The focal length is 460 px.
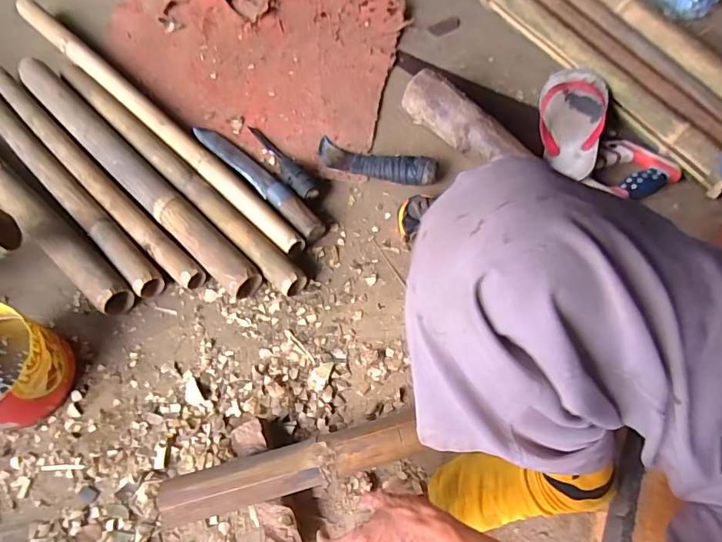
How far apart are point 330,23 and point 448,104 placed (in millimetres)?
339

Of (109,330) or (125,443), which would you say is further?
(109,330)

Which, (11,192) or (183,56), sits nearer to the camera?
(11,192)

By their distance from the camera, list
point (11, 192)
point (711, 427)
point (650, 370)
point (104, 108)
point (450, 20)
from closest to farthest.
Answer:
point (650, 370), point (711, 427), point (11, 192), point (104, 108), point (450, 20)

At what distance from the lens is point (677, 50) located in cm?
75.3

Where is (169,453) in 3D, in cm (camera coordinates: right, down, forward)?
(-24.8, 23.8, 56.5)

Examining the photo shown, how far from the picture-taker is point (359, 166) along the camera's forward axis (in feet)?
2.474

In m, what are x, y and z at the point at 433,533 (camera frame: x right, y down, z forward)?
(0.067, 0.246, 0.402)

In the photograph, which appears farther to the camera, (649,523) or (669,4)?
(669,4)

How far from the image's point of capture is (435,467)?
550 millimetres

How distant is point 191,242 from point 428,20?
605 millimetres

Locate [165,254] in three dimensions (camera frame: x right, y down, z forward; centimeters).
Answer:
(-28.6, -2.0, 67.2)

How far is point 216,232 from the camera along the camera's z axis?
2.244 ft

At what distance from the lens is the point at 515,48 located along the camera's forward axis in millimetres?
841

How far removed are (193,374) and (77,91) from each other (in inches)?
22.28

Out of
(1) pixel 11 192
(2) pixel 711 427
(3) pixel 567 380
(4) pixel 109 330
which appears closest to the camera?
(3) pixel 567 380

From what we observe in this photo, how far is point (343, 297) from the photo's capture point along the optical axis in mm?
666

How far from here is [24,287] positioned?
2.316 ft

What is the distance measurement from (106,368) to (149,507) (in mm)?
207

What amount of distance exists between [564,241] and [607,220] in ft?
0.094

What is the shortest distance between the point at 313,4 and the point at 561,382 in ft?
2.954

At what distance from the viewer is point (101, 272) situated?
2.125ft

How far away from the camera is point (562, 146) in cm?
70.6
